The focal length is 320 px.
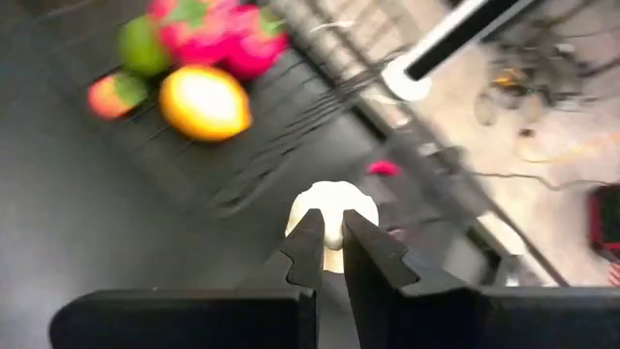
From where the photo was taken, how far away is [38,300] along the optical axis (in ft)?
0.770

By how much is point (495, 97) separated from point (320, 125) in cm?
224.0

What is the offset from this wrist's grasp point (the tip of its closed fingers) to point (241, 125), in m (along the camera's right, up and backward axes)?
(-0.075, 0.064, -0.197)

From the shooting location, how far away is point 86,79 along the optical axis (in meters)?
0.299

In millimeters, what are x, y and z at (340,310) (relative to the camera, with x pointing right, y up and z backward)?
(33, -144, -330)

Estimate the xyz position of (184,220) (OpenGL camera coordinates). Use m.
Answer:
(-0.116, -0.044, -0.296)

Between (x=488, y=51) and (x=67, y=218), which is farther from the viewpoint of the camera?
(x=488, y=51)

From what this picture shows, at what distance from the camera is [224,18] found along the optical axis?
0.878 ft

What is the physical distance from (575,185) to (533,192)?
1.774 ft

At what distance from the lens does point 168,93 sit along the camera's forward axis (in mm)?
284

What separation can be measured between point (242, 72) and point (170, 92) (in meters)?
0.080

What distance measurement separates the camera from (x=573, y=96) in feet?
8.543

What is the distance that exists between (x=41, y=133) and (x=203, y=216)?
0.154m

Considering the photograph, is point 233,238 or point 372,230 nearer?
point 372,230

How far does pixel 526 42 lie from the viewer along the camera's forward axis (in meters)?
2.588

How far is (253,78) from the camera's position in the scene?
344 mm

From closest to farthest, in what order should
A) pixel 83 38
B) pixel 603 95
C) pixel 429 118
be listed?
1. pixel 83 38
2. pixel 429 118
3. pixel 603 95

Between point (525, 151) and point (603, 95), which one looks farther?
point (603, 95)

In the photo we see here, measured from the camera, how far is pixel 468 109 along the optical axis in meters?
1.997

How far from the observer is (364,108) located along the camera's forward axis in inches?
16.51

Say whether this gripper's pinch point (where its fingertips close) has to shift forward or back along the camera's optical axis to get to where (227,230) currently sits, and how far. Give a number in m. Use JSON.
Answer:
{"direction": "forward", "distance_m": 0.200}

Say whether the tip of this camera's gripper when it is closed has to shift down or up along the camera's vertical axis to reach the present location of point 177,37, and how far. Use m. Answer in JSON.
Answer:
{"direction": "up", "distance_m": 0.128}

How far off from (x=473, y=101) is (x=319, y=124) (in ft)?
6.564

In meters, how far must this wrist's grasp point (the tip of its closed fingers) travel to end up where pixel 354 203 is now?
0.016

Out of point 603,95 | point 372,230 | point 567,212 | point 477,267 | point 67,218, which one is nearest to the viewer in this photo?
point 372,230

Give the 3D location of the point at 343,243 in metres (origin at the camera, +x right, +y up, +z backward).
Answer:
(0.011, -0.022, -0.097)

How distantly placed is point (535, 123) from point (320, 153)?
252.7cm
